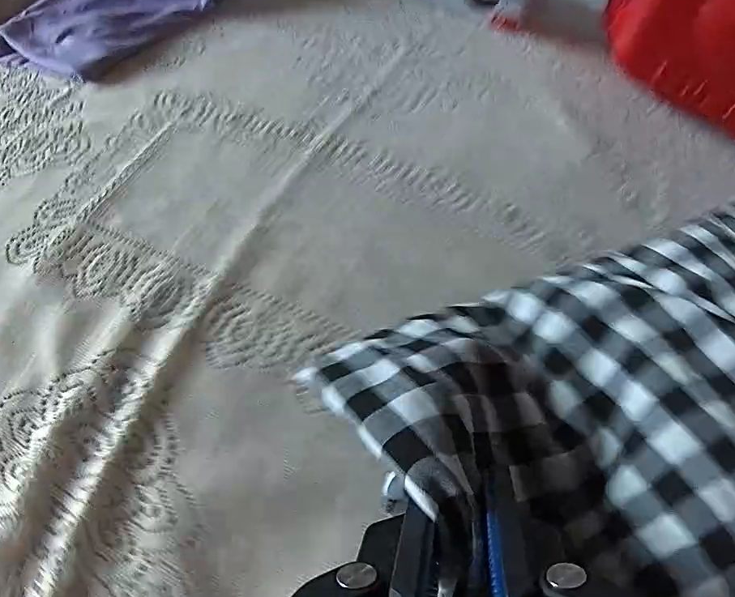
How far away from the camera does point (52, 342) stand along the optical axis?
0.706 ft

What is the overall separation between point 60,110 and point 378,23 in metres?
0.291

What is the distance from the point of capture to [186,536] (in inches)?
6.71

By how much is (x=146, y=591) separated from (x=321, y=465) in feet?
0.297

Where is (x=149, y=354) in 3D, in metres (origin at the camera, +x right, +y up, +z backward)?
(-0.100, -0.023, -0.213)

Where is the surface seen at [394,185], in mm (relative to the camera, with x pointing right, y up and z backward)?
(14, 66, -289)

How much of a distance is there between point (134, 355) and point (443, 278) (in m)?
0.155

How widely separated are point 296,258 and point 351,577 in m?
0.191

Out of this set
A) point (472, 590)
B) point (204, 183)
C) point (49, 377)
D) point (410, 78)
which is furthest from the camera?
point (410, 78)

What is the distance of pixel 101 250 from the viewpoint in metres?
0.248

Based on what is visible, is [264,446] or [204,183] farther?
[204,183]

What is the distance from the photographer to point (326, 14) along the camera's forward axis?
0.425 m

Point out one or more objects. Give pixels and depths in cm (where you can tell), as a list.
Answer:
- black-and-white checked garment (680, 384)
- lace-covered table (145, 287)
- purple garment (121, 3): 40.1 cm

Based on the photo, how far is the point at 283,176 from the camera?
28.6 cm

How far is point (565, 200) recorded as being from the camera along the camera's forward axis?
30.1cm

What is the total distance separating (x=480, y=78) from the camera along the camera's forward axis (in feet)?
1.238

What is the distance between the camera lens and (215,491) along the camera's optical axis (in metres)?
0.182

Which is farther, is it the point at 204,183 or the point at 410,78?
the point at 410,78
